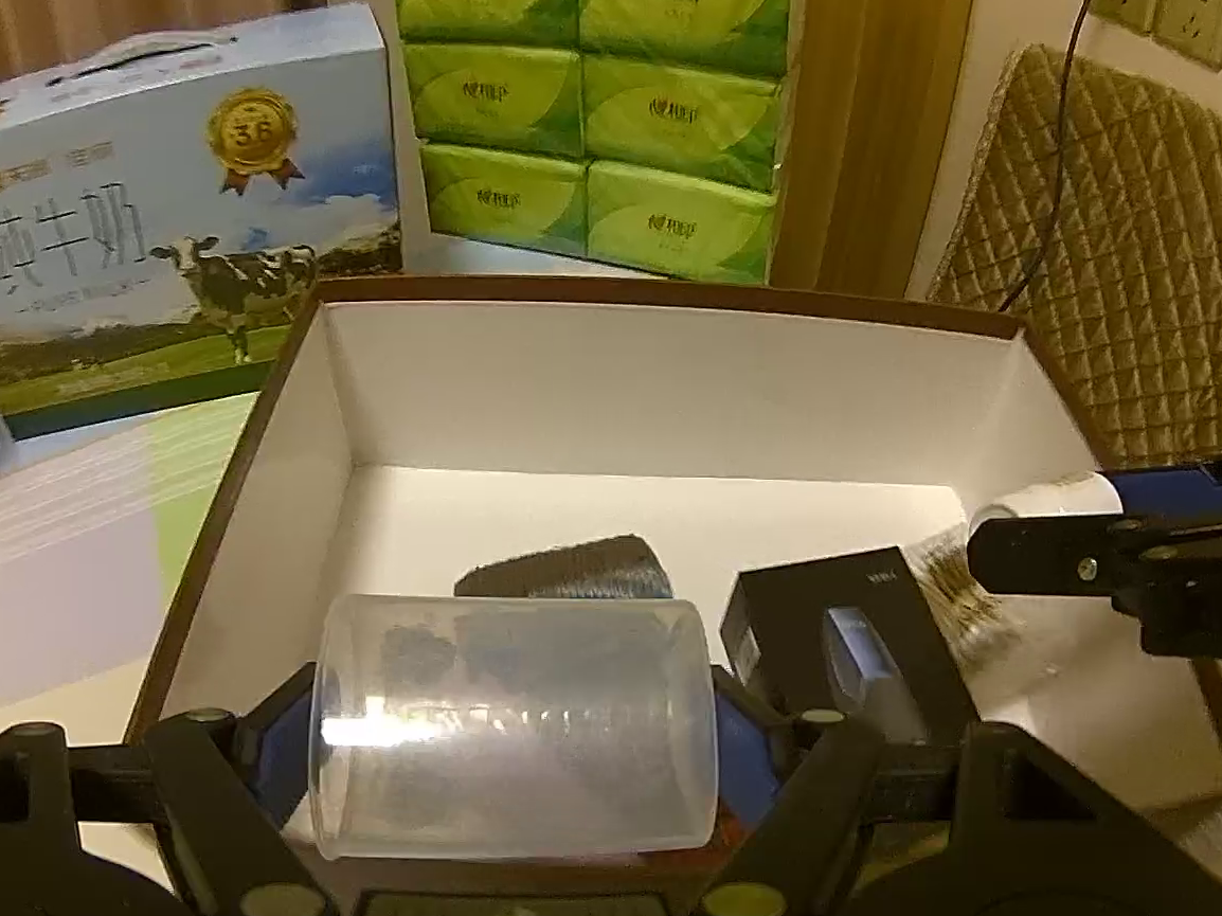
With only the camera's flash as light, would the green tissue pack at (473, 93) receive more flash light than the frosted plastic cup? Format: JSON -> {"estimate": "no"}
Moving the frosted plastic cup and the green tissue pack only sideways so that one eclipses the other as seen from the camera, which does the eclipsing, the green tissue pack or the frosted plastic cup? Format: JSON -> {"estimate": "the frosted plastic cup"}
